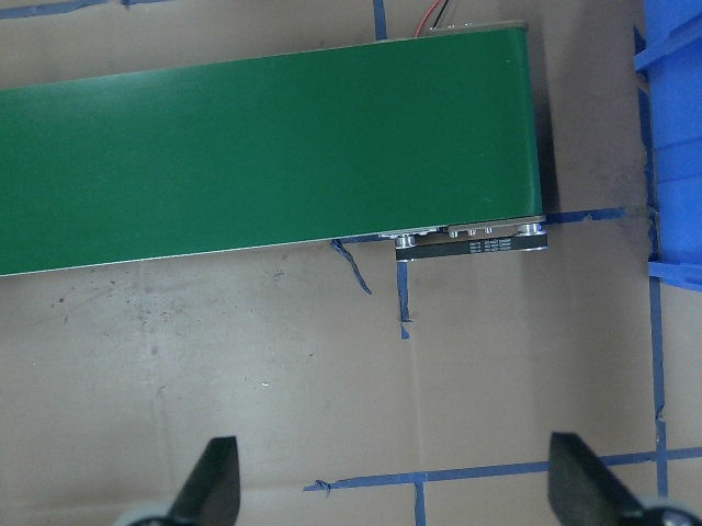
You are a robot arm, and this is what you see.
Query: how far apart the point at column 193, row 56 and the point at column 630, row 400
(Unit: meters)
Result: 0.531
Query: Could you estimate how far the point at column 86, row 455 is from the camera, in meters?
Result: 0.502
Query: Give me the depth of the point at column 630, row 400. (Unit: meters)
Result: 0.491
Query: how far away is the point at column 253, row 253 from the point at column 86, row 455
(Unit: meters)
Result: 0.264
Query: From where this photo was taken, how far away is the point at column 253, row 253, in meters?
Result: 0.486
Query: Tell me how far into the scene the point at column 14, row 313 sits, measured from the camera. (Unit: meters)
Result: 0.494
